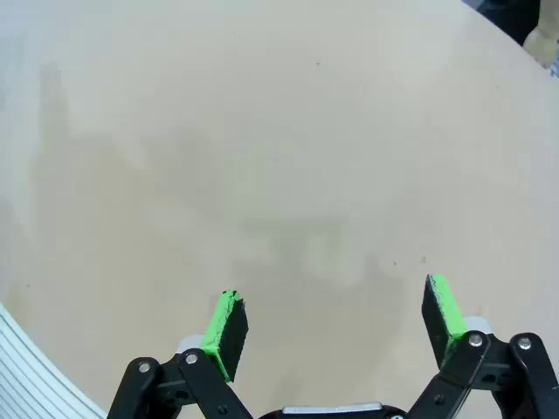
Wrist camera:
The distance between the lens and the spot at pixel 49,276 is 253 millimeters.
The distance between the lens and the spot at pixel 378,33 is 279 millimeters.
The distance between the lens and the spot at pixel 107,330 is 247 millimeters.
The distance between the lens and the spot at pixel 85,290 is 255 millimeters.
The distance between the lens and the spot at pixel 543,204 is 239 millimeters.
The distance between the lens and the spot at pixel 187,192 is 262 millimeters.
